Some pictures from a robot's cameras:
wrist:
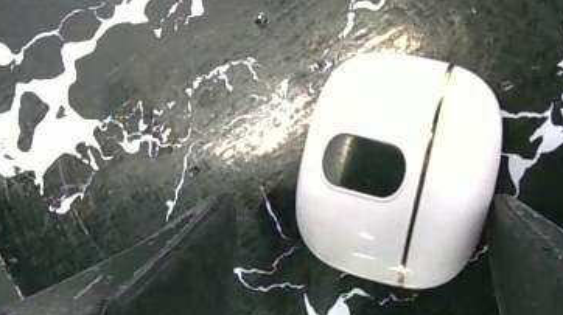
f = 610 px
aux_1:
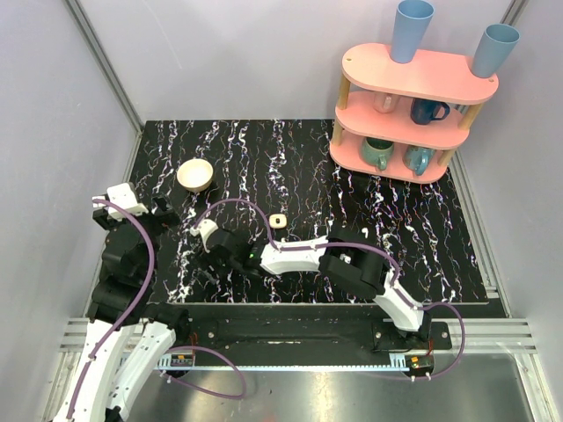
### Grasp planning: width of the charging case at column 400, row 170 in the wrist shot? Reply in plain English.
Best guess: 45 mm.

